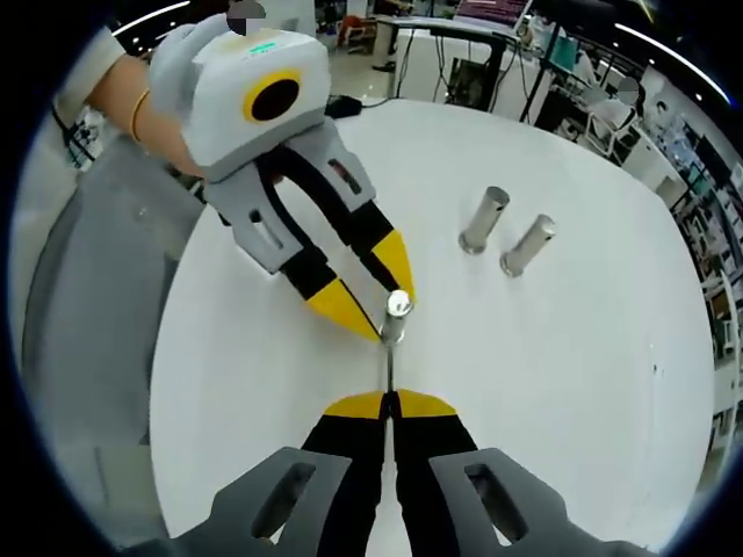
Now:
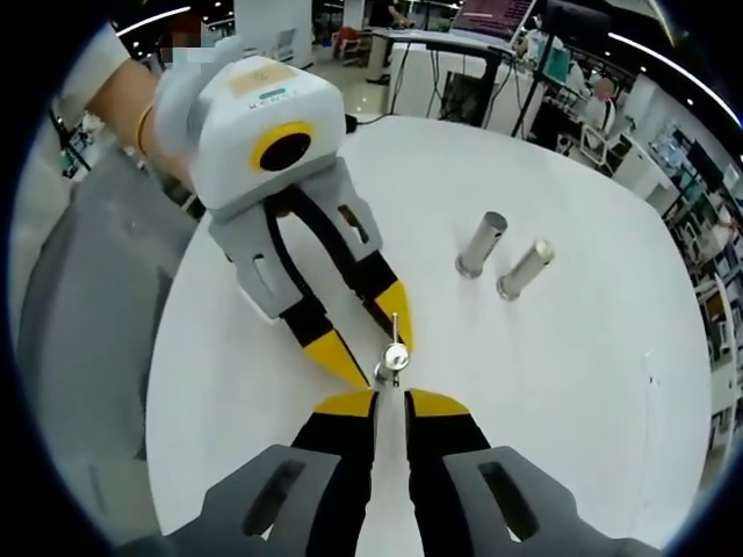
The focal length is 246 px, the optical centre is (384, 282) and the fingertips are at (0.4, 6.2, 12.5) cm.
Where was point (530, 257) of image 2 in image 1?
[532, 233]
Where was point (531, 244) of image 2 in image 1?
[533, 220]
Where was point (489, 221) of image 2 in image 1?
[491, 195]
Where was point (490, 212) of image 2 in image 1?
[492, 187]
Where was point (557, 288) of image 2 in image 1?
[561, 268]
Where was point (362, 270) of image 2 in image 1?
[357, 222]
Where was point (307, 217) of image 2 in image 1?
[299, 176]
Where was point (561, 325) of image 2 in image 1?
[565, 304]
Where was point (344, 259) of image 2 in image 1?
[337, 212]
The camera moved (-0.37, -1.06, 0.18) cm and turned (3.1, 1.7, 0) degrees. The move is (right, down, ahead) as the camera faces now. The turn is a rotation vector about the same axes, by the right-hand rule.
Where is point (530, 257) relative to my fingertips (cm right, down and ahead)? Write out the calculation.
Same point in image 1: (532, 233)
Lens distortion: too large to triangulate
Depth by eye ≈ 16.3 cm
Right of the camera ≈ 11.0 cm
Down from the camera ≈ -1.9 cm
Offset = (right, down, depth) − fingertips = (11.0, -1.9, 16.3) − (0.4, 6.2, 12.5) = (10.6, -8.1, 3.8) cm
Between the fingers? no
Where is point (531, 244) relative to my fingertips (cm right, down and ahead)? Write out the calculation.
Same point in image 1: (533, 220)
Lens distortion: too large to triangulate
Depth by eye ≈ 24.0 cm
Right of the camera ≈ 16.5 cm
Down from the camera ≈ -4.3 cm
Offset = (right, down, depth) − fingertips = (16.5, -4.3, 24.0) − (0.4, 6.2, 12.5) = (16.1, -10.5, 11.5) cm
Between the fingers? no
